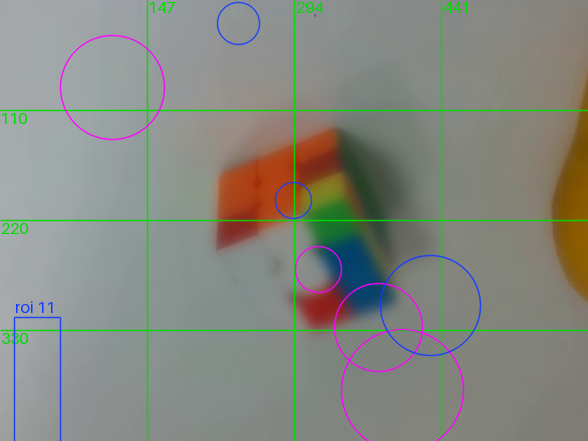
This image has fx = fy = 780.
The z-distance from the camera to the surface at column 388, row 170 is 12.0 inches.
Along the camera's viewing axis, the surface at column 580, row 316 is 13.2 inches out.
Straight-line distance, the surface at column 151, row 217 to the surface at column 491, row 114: 5.4 inches.
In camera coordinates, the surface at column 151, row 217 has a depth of 12.4 inches.
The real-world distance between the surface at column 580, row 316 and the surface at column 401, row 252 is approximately 3.3 inches.
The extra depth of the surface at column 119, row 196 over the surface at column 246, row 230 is 1.6 inches.
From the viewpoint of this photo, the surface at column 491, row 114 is 11.6 inches away.
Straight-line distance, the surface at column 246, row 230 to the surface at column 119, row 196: 2.7 inches.
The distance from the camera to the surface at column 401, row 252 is 12.7 inches.
